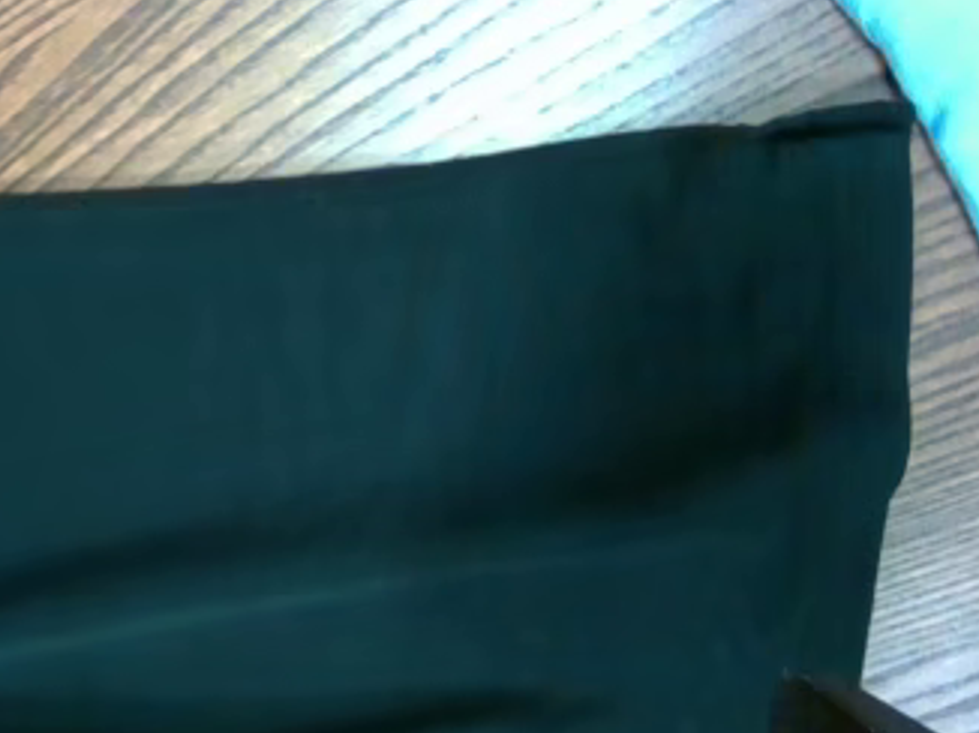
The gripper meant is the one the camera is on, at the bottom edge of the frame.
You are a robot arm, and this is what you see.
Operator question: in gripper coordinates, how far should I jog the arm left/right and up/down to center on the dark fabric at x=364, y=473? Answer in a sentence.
Move the gripper 0.4 centimetres to the left and 9.1 centimetres down.
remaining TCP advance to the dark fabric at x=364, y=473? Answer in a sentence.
Depth-wise, along the approach, the dark fabric at x=364, y=473 lies in front of the fingers by 19.9 centimetres.
